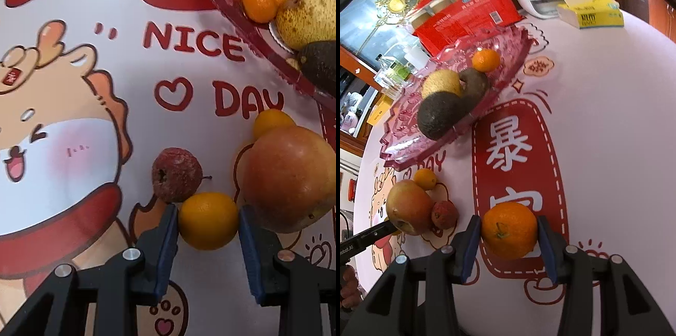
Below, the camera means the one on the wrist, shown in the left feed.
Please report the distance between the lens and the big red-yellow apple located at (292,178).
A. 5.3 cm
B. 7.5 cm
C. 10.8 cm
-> C
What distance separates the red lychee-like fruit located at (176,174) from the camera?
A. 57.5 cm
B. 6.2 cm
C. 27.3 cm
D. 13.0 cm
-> D
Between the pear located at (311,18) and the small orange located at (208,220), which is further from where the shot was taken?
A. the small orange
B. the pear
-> B
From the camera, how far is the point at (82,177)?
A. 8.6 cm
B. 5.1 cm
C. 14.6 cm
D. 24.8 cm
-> C
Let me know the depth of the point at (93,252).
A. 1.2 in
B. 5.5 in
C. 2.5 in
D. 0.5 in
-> B
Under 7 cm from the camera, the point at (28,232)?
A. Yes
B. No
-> B
